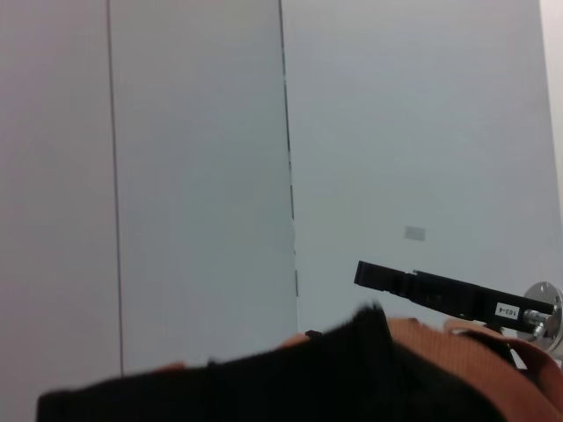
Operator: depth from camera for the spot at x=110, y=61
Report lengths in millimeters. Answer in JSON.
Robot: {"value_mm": 548}
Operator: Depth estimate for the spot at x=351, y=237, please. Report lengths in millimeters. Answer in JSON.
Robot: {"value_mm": 874}
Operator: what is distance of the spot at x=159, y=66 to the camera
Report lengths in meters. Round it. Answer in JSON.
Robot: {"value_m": 0.62}
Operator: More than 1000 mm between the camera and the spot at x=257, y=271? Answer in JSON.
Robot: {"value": false}
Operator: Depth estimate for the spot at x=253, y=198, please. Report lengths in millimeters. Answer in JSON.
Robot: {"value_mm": 797}
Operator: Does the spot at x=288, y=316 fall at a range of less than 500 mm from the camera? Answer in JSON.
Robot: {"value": false}
